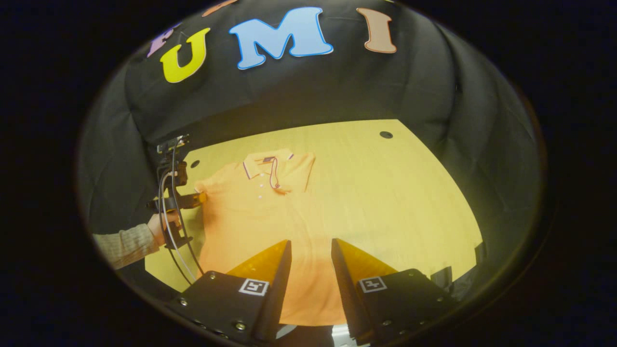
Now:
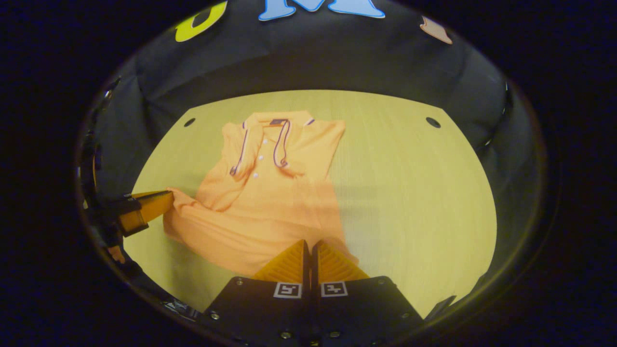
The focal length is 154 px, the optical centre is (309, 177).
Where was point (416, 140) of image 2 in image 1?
[369, 153]
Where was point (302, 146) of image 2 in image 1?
[288, 174]
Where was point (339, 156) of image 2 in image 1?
[312, 176]
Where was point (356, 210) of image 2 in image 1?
[328, 206]
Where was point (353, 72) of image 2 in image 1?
[316, 109]
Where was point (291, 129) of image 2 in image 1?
[278, 163]
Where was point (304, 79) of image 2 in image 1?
[281, 120]
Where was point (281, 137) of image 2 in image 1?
[272, 170]
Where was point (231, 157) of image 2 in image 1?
[241, 187]
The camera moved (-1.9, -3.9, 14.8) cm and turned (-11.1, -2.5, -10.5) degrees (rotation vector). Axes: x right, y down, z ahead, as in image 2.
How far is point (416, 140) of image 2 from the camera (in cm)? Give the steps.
In image 1: (369, 153)
Lens distortion: too large to triangulate
Estimated depth ≈ 30.3 cm
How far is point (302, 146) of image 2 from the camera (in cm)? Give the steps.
In image 1: (288, 174)
Lens distortion: small
With the camera's turn undone = (288, 174) rotated by (11.1, 2.5, 10.5) degrees = (298, 141)
Shift in y = 141 − 146 = -5 px, too small to triangulate
Estimated depth ≈ 28.6 cm
